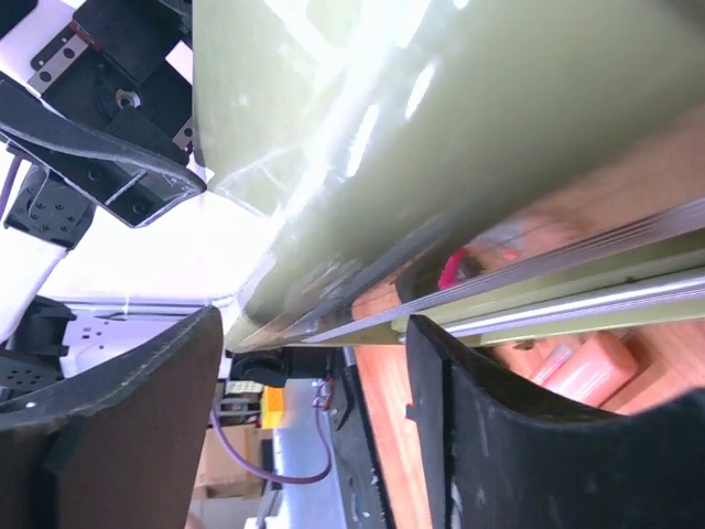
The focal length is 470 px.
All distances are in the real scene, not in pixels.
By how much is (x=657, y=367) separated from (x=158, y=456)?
207 mm

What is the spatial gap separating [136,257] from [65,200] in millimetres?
542

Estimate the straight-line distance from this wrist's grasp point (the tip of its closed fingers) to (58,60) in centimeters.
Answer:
24.4

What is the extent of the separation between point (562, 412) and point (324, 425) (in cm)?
67.8

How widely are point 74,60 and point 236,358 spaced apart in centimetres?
39.8

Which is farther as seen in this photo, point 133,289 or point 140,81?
point 133,289

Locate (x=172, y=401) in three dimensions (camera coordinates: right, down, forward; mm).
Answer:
(-41, 31, 106)

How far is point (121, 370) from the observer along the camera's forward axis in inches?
3.59

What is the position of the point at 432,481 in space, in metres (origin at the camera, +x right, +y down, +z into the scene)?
(0.019, 0.051, 0.111)

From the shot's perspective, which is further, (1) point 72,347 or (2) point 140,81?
(1) point 72,347

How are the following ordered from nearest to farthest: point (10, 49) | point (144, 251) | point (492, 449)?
point (492, 449) < point (10, 49) < point (144, 251)

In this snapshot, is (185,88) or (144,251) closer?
(185,88)

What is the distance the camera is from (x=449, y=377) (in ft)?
0.310

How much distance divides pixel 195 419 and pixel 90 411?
0.054m

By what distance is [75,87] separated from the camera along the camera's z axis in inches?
10.91

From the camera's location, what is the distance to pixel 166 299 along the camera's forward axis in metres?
0.968

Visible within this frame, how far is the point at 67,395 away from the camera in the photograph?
7.8cm

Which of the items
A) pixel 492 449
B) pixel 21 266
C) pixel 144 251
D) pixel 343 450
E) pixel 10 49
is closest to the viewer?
pixel 492 449

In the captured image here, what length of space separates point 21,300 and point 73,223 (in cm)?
13.9

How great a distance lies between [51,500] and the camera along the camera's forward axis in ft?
0.205

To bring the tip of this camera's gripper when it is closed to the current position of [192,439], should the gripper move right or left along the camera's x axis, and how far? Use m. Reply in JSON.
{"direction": "left", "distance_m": 0.029}

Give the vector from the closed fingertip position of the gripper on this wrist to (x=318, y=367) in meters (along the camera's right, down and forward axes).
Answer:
(-0.034, 0.124, 0.497)

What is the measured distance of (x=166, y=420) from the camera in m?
0.102

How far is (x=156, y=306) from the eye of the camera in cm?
96.9

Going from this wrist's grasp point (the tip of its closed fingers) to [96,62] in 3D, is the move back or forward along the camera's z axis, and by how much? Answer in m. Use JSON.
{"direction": "forward", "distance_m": 0.133}

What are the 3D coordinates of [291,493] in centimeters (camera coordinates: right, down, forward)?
(-11.9, 44.3, 91.1)

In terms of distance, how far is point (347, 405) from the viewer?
597 mm
